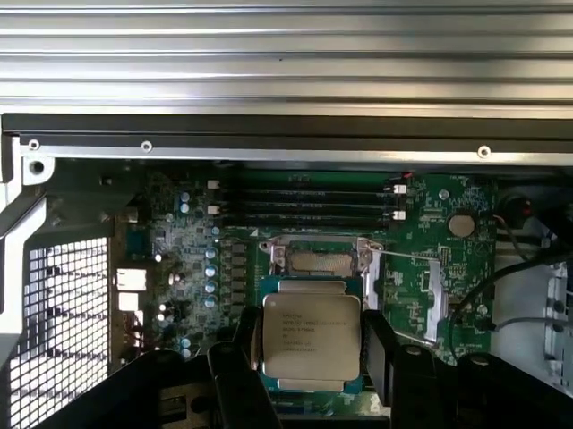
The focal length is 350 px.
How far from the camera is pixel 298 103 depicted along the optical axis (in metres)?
0.318

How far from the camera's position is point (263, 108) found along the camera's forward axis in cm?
31.8

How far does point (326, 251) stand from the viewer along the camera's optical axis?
0.965 feet

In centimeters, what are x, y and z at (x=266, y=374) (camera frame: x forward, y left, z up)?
(14.5, 0.8, -6.4)

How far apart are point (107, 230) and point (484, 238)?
302mm

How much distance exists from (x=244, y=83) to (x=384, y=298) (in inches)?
8.87

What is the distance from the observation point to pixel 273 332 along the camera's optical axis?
0.475ft

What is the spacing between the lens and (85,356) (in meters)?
0.323

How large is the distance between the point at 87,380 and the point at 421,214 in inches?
13.21

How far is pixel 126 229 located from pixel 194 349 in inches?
4.68

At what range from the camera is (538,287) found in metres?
0.303

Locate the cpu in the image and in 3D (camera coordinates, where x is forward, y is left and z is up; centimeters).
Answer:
(311,338), at (14.3, -1.0, -4.9)

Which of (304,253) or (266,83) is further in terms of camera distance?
(266,83)

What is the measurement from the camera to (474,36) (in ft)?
1.008

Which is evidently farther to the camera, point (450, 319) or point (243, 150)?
point (450, 319)

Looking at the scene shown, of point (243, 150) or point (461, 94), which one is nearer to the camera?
point (243, 150)

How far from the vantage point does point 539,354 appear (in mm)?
306

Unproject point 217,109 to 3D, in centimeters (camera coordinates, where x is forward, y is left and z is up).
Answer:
(31.5, 6.2, 9.8)
